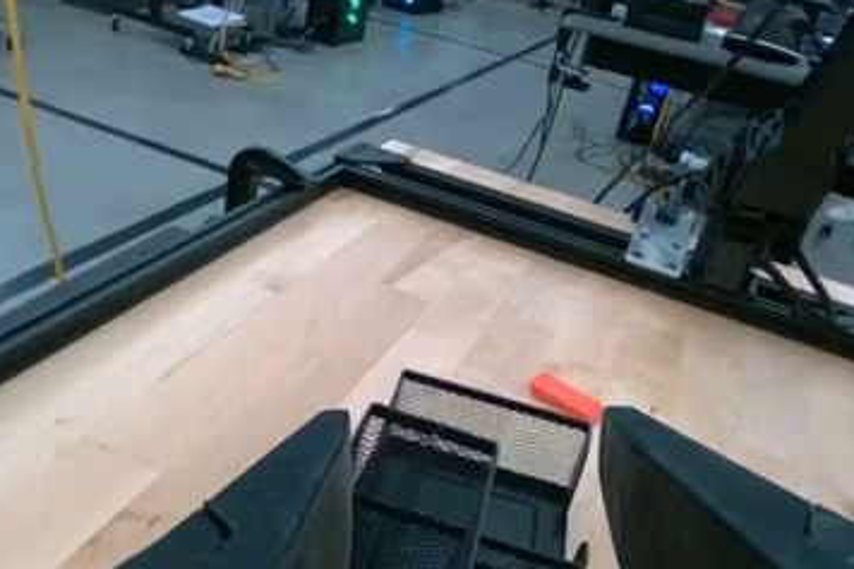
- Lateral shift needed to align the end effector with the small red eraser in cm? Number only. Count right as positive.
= +8.5
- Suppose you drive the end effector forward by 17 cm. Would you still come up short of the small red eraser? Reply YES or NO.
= YES
